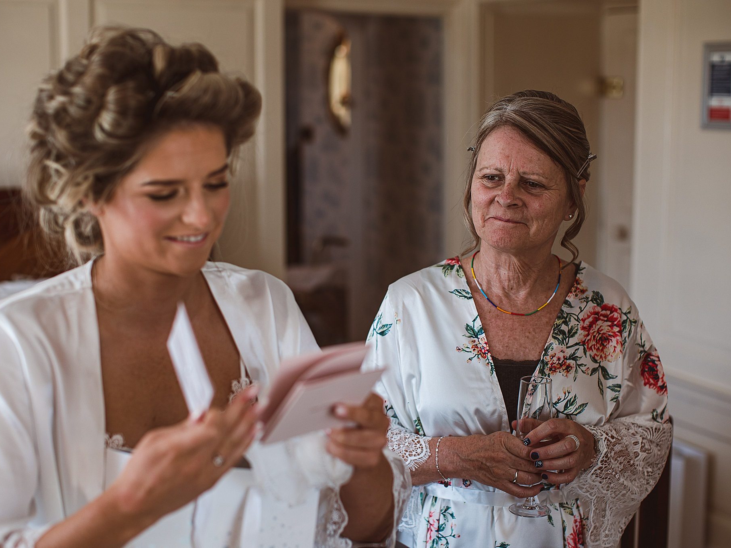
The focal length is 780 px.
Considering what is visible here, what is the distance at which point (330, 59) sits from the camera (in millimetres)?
6014

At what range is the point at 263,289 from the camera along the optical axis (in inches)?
52.9

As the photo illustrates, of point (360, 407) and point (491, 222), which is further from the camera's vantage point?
point (491, 222)

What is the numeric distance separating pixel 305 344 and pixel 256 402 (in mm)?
133

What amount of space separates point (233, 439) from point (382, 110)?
16.9 ft

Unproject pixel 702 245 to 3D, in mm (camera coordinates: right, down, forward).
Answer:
(1359, -116, 3143)

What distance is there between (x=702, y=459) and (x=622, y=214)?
1847mm

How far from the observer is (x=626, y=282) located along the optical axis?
15.1 ft

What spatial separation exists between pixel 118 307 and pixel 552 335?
1.00 m

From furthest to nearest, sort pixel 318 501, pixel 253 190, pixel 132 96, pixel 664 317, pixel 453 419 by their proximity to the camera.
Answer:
pixel 253 190 > pixel 664 317 > pixel 453 419 > pixel 318 501 > pixel 132 96

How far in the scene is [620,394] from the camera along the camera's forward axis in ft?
5.86

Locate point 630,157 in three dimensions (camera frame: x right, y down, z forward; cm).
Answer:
(156, -69, 459)

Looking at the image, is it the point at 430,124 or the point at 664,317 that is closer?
the point at 664,317

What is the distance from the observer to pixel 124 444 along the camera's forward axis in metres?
1.13

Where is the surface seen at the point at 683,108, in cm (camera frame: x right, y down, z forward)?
(130, -68, 318)

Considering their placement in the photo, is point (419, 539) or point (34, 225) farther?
point (419, 539)

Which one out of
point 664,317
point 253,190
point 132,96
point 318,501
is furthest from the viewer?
point 253,190

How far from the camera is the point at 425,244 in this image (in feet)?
18.1

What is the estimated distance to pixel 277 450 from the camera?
1.20 meters

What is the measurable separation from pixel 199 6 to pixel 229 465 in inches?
128

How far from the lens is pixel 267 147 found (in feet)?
13.1

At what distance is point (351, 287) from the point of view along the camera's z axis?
6.22 m

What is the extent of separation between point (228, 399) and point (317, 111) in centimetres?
510
